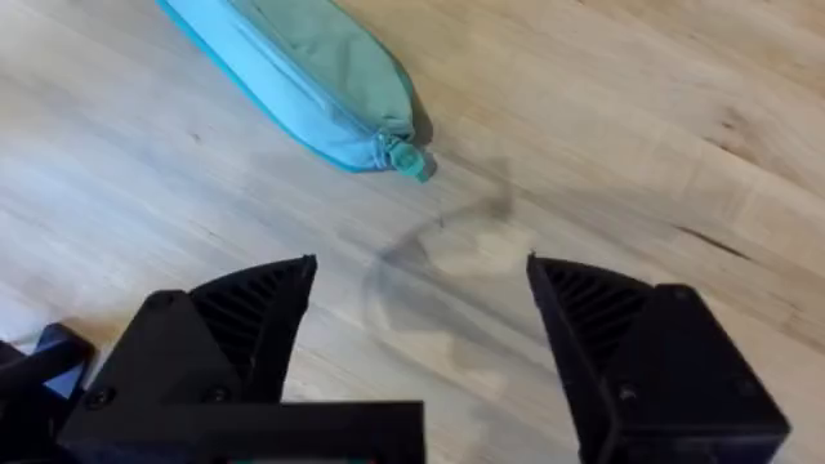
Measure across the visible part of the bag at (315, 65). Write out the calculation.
Actual size ≈ 8.4 cm
Edge pixels: (268, 113), (357, 25)
Size in the image = √((357 - 268)² + (113 - 25)²) = 125 px
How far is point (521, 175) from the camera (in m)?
0.341
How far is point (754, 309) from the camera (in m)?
0.328
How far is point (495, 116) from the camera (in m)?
0.341
